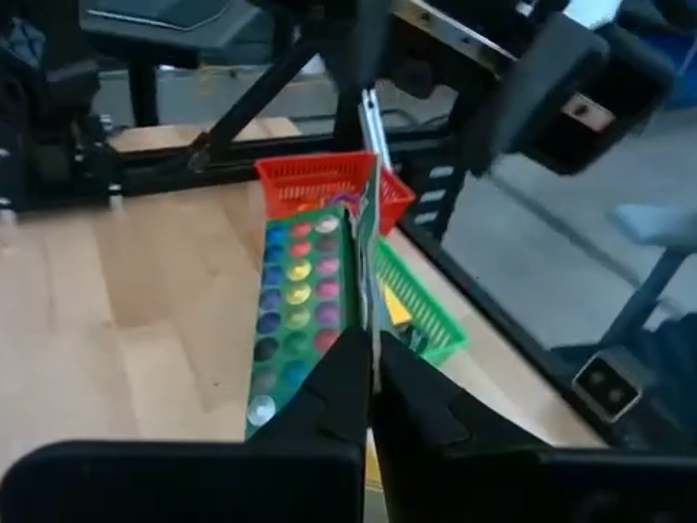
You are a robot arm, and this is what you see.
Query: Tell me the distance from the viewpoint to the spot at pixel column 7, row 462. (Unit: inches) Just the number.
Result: 10.9
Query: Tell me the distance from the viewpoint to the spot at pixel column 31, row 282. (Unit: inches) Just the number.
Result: 15.4
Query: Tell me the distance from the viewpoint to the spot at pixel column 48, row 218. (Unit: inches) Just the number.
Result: 18.1
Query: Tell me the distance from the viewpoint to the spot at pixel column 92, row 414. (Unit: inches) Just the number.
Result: 12.3
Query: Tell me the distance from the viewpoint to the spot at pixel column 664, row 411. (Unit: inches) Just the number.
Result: 14.8
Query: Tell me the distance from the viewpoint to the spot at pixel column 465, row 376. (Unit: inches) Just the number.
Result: 16.1
